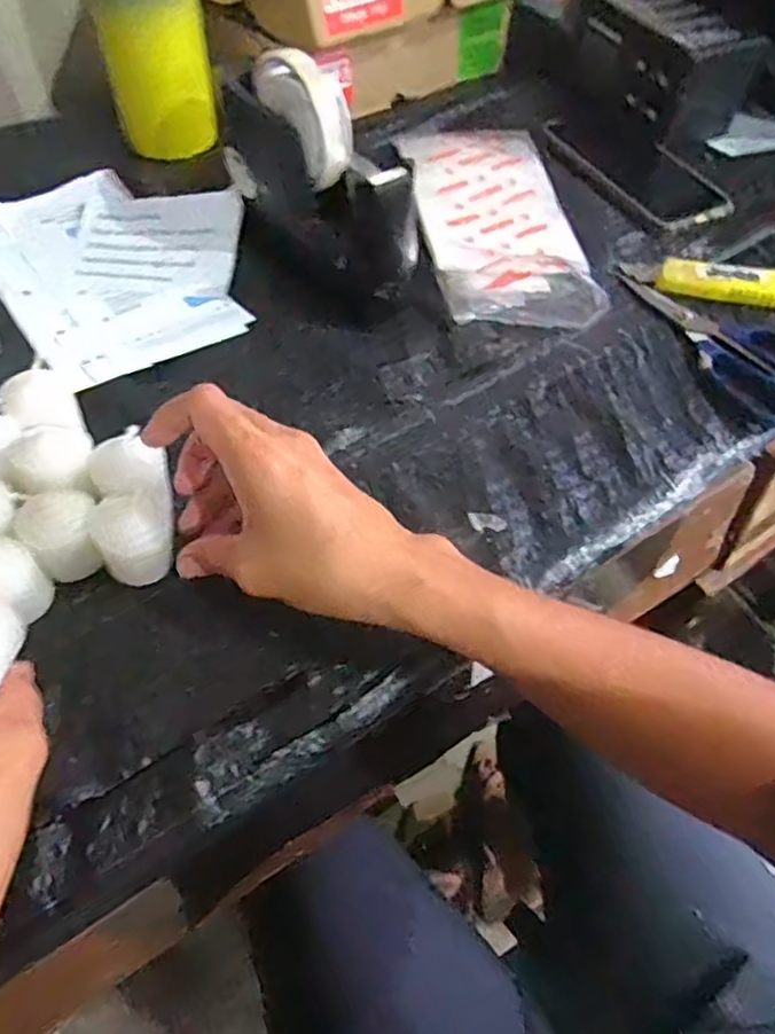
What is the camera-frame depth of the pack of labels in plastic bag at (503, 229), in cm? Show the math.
Edges: (476, 131), (536, 328)
Physical span across the line of sight ~ 15.8 cm
Span in the image = sqrt((536 - 476)**2 + (328 - 131)**2) = 206 px
Focal length ~ 710 px
Depth = focal length * physical span / span in the image = 710 * 15.8 / 206 = 54.5 cm
